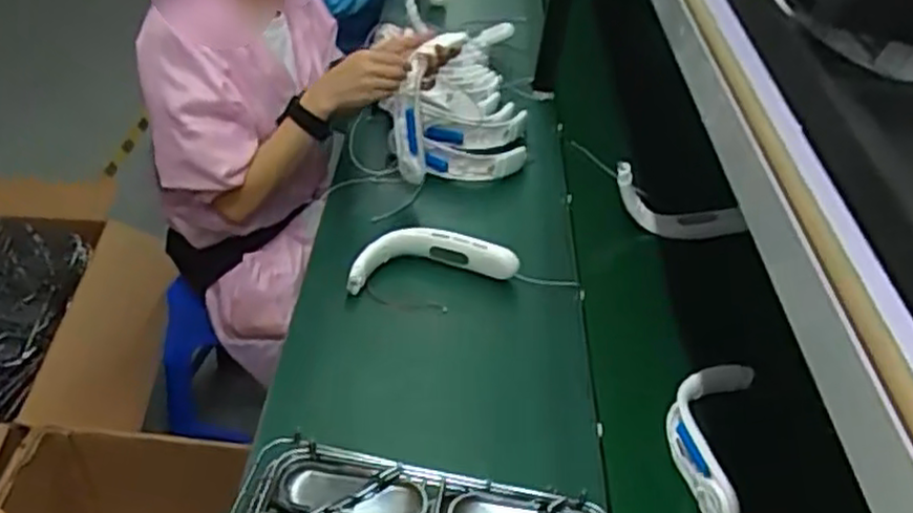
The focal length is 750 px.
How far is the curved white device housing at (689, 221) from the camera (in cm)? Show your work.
Edges: (616, 175), (747, 230)
Actual size ≈ 21.7 cm
Size in pixels = √((747 - 616)² + (230 - 175)²) = 142 px
Depth = focal length × actual size / size in pixels = 750 × 21.7 / 142 = 114.6 cm
